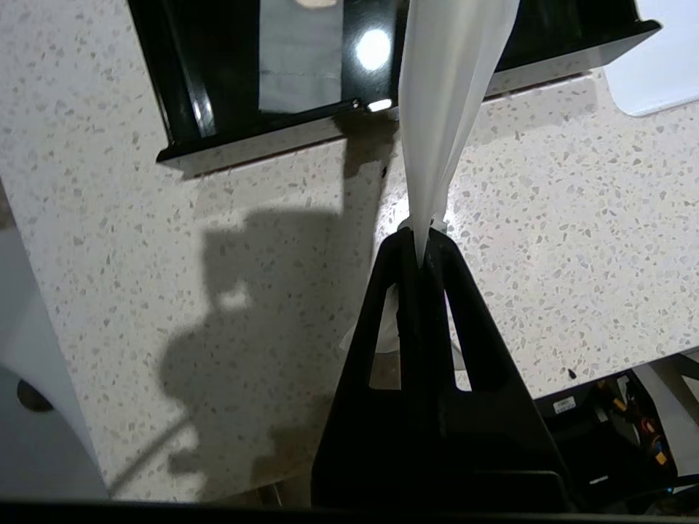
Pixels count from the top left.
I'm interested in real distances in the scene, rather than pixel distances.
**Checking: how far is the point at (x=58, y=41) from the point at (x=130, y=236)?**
about 4.1 inches

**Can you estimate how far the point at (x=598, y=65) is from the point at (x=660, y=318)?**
about 5.4 inches

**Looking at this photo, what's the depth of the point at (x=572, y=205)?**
about 9.7 inches

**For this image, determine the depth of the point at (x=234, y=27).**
about 9.7 inches

